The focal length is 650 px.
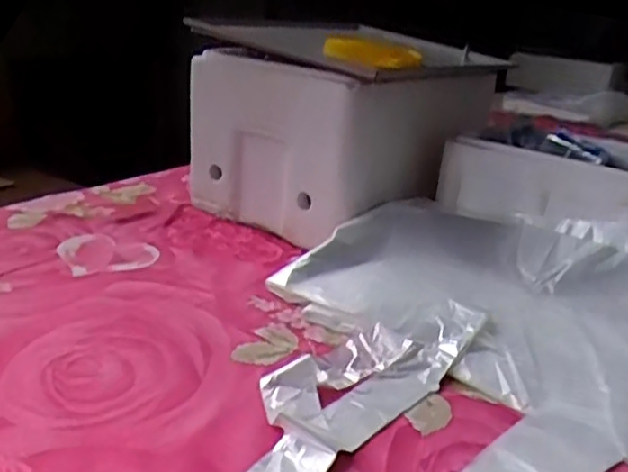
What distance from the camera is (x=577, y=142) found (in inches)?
37.26

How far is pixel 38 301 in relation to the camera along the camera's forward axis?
0.653 m

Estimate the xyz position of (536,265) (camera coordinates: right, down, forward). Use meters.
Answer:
(0.270, 0.035, 0.787)

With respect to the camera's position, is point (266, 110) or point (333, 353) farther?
point (266, 110)

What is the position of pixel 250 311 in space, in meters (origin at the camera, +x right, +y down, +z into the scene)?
(-0.068, 0.080, 0.693)

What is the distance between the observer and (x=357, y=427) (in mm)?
527

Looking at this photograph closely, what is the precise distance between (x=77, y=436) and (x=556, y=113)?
220.2 cm

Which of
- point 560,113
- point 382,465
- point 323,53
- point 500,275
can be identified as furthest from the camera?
point 560,113

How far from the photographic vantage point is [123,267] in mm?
755

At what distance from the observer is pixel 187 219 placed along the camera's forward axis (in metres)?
0.904

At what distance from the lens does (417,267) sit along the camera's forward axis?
0.746m

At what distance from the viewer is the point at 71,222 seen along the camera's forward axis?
0.842m

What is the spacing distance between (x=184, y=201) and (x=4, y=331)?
0.390 m

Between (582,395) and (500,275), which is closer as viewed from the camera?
(582,395)

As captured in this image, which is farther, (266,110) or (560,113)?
(560,113)

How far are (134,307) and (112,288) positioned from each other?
0.048 metres

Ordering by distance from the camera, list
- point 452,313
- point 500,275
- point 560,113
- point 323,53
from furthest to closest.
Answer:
point 560,113 > point 323,53 > point 500,275 > point 452,313

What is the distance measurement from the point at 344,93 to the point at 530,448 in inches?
16.87

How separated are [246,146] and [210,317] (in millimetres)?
274

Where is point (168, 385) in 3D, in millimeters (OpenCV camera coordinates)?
(-124, 128, 554)

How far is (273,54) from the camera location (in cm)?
80.1

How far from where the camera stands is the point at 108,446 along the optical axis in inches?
18.92

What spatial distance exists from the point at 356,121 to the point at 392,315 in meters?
0.250
